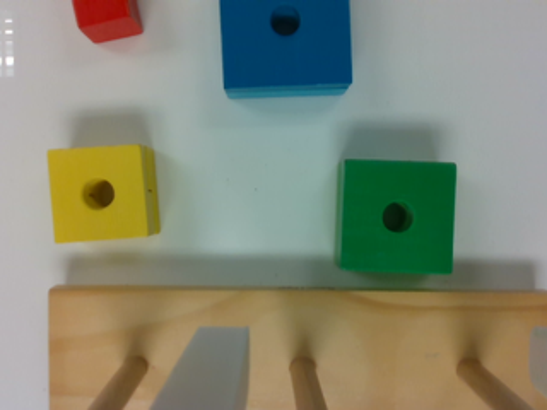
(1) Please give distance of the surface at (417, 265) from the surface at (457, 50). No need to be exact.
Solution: Best guess: 13 cm.
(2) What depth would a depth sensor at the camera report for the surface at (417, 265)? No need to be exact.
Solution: It's 28 cm away.
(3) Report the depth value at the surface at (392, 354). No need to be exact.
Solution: The surface at (392, 354) sits about 29 cm away.
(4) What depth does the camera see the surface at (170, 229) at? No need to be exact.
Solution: Somewhere near 31 cm.
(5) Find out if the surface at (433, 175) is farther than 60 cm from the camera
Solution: no
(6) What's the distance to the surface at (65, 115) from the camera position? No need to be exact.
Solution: Close to 31 cm.
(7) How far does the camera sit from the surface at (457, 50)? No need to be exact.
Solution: Close to 31 cm.
